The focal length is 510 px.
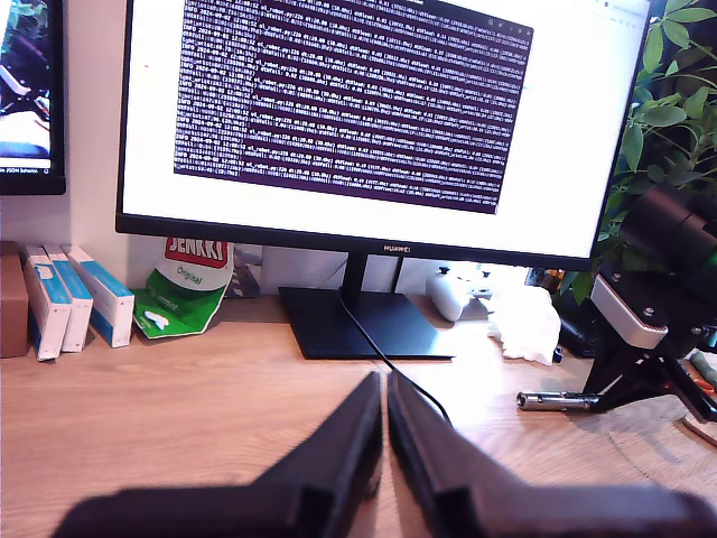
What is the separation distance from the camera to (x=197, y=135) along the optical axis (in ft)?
1.514

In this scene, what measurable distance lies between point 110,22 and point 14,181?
183mm

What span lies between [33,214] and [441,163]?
0.440 metres

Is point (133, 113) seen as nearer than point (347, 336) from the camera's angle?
Yes

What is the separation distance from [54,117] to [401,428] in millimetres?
509

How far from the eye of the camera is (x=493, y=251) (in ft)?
1.986

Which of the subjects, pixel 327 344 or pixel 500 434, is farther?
pixel 327 344

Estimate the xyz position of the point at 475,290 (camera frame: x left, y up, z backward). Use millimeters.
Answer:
(-157, -18, -763)

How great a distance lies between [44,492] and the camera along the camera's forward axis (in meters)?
0.313

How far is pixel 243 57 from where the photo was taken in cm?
45.6

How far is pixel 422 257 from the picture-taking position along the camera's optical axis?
576 millimetres

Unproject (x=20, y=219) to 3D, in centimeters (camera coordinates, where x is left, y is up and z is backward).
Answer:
(37.0, 6.3, -53.7)

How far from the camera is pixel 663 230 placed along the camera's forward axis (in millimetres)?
444

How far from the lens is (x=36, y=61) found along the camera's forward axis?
17.52 inches

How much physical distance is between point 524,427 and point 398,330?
196 mm

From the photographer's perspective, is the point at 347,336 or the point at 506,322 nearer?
the point at 347,336

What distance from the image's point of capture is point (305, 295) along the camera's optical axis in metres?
0.678

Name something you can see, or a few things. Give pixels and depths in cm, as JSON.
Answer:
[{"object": "pointer", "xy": [557, 399], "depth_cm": 52.2}]
